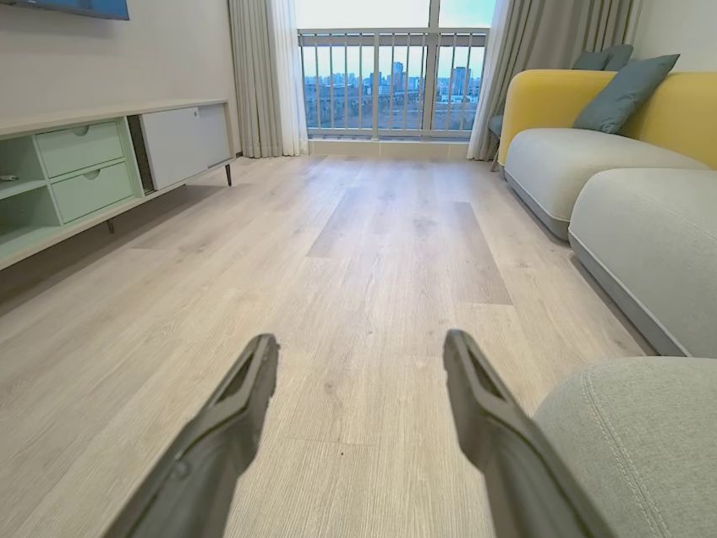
Question: Report the point-to-point distance between pixel (147, 186) and pixel (685, 138). Answer in feet. Just the number.
Answer: 7.9

Question: the depth at pixel (75, 243)? Answer in feet. Just the number.
Answer: 6.0

Question: Depth to pixel (309, 359), please. Answer in feet. Just the number.
Answer: 3.5

Question: I want to know how far pixel (147, 186) is from the camera. Answer in feet. Just the number.
Answer: 6.3

Question: Which is nearer to us in this shot, pixel (243, 123) or pixel (151, 66)?
Answer: pixel (151, 66)

Question: how far is it pixel (243, 123) to pixel (309, 359)
Answer in feet. Just the number.
Answer: 10.4

